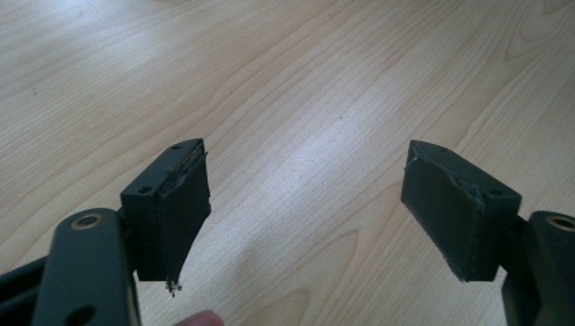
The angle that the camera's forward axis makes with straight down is 27 degrees.
